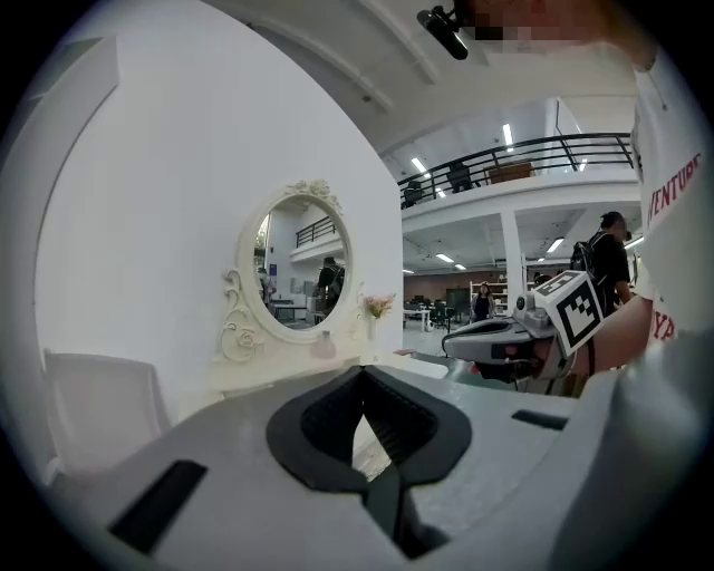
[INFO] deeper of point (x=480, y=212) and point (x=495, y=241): point (x=495, y=241)
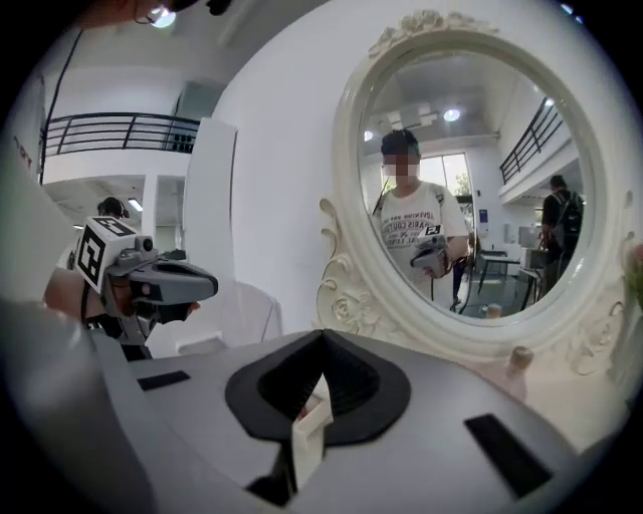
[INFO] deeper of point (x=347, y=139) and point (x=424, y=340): point (x=347, y=139)
